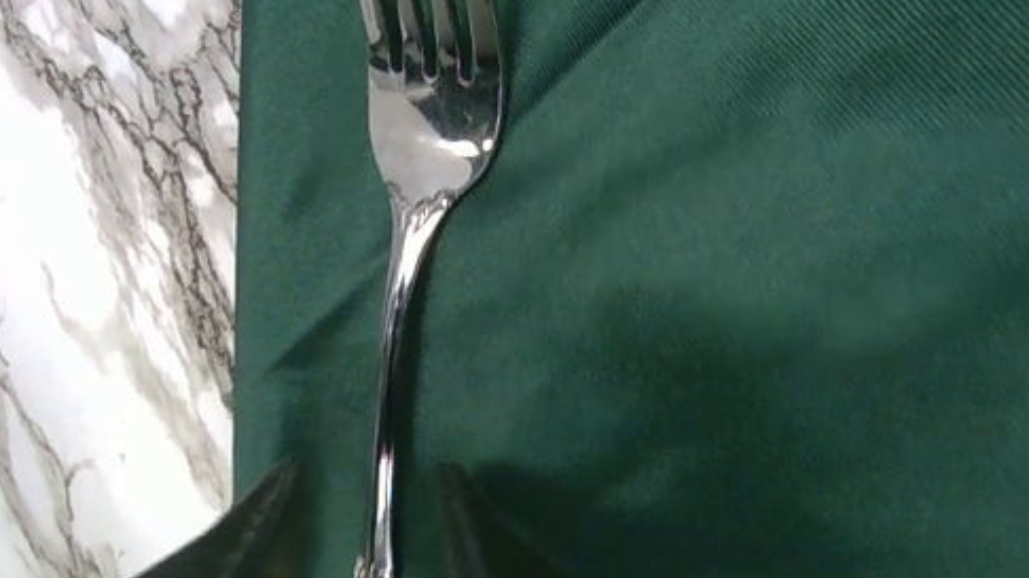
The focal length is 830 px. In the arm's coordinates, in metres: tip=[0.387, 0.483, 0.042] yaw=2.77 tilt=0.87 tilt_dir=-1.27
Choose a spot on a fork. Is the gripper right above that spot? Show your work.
Fork: at (435, 83)
Going straight down, the gripper lands at: (406, 465)
Error right in the picture ~ 0.009 m
Error up in the picture ~ 0.068 m
Picture right, in the arm's axes = (cos(yaw), sin(yaw)) = (cos(2.77), sin(2.77)) = (-0.932, 0.363)
Picture up, in the arm's axes = (-sin(yaw), cos(yaw)) = (-0.363, -0.932)
Move = error right * picture right + error up * picture up = 0.009 * (-0.932, 0.363) + 0.068 * (-0.363, -0.932) = (-0.033, -0.060) m
Target = tip + move = (0.387, 0.483) + (-0.033, -0.060) = (0.354, 0.423) m
Length of the move = sqrt((-0.033)**2 + (-0.060)**2) = 0.068 m
Lined up (within 0.02 m)? 0.068 >= 0.02, so no
